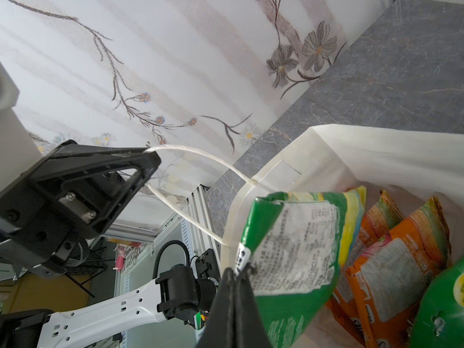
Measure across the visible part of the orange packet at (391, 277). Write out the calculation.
Real size ≈ 15.2 cm
Edges: (364, 333), (431, 197)
Size in pixels = √((431 − 364)² + (333 − 197)²) = 152 px
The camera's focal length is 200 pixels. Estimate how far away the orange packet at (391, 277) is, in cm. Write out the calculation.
Depth = focal length × real size / size in pixels = 200 × 15.2 / 152 = 20.0 cm
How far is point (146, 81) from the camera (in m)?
0.44
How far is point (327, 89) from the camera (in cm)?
48.2
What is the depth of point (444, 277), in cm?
16.2
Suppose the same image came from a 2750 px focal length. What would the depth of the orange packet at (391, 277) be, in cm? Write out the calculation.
Depth = focal length × real size / size in pixels = 2750 × 15.2 / 152 = 275.0 cm
